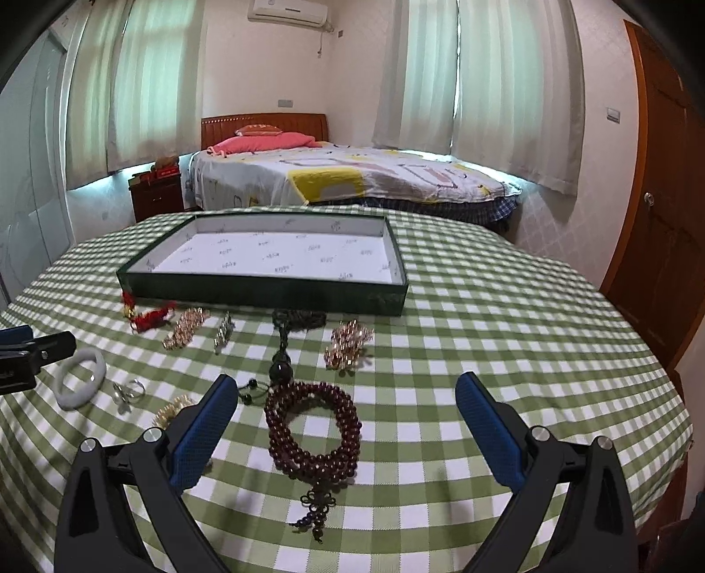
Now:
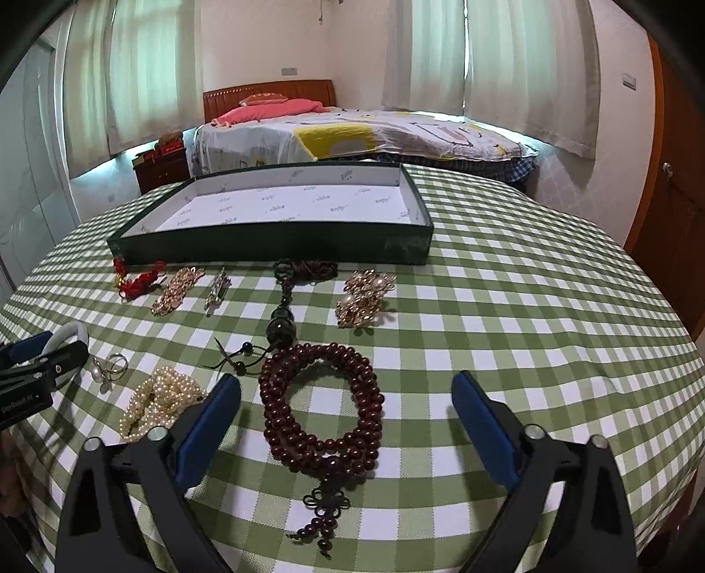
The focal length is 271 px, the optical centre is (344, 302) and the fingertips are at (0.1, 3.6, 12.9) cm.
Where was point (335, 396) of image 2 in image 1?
[323, 423]
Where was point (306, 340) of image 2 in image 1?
[300, 379]
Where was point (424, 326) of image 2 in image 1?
[395, 369]
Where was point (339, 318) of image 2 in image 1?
[327, 361]
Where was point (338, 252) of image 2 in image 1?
[326, 304]
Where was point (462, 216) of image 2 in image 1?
[438, 267]
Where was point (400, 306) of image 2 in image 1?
[376, 352]
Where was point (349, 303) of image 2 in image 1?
[335, 350]
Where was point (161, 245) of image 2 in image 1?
[168, 284]
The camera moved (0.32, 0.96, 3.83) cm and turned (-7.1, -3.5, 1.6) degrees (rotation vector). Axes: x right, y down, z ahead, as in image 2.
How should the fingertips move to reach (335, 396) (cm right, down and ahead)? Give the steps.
In image 1: (323, 423)
Lens distortion: too large to triangulate
Depth ≈ 12.2 cm
Right of the camera ≈ -0.4 cm
Down from the camera ≈ 4.4 cm
Offset = (right, down, depth) - fingertips = (-0.4, 4.4, 12.2) - (0.1, 3.6, 12.9) = (-0.5, 0.8, -0.7) cm
Between the fingers? yes
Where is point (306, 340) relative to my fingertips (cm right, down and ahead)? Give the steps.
In image 1: (300, 379)
Lens distortion: small
Without the rotation = (300, 379) rotated by (7.1, 3.5, -1.6) degrees = (319, 344)
Disparity in x = 319 - 306 = 13 px
Pixels from centre = 319 - 344 = -25 px
Depth = (focal length · move right - pixels from centre · move ahead) / disparity = (271 · 0.32 - (-25) · 3.83) / 13 = (86.72 - (-95.75)) / 13 = 182.47 / 13 = 14.0 cm
Right of the camera = (x - centre x) · depth / focal length = (306 - 344) · 14.0 / 271 = -2.0 cm
Down from the camera = (y - centre y) · depth / focal length = (340 - 302) · 14.0 / 271 = 2.0 cm
Offset = (right, down, depth) - fingertips = (-2.0, 2.0, 14.0) - (0.1, 3.6, 12.9) = (-2.1, -1.6, 1.1) cm
Between the fingers? maybe
